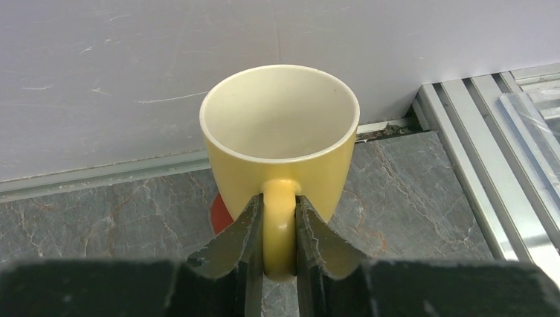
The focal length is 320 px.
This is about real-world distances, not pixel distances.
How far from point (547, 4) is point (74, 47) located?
0.329 m

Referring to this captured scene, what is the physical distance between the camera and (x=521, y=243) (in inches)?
9.09

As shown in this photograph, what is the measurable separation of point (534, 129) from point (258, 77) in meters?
0.250

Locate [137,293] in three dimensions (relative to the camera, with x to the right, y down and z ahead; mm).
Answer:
(-14, 13, 32)

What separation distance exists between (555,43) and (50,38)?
0.388m

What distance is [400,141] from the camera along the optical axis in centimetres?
27.1

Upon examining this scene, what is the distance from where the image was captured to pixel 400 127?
0.327m

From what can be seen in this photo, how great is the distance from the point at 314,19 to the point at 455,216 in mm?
177

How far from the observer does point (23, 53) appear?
199mm

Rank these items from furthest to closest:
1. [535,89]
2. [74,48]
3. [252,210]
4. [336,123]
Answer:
[535,89], [74,48], [336,123], [252,210]

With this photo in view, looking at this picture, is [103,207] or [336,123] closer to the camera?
[336,123]

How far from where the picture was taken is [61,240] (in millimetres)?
244

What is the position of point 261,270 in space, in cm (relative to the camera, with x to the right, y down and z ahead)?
(-0.6, 3.6, 10.3)

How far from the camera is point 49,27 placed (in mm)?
186

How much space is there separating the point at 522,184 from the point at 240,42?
0.244 m

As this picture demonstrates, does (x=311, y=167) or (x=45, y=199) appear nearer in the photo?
(x=311, y=167)

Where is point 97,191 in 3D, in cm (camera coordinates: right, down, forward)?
(-14.8, 2.7, 26.1)

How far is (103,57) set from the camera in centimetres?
21.0

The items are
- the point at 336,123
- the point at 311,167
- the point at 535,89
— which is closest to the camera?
the point at 311,167

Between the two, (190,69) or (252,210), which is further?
(190,69)

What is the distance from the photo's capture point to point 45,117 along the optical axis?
250 millimetres

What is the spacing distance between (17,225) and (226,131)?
0.670ft

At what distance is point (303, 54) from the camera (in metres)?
0.235
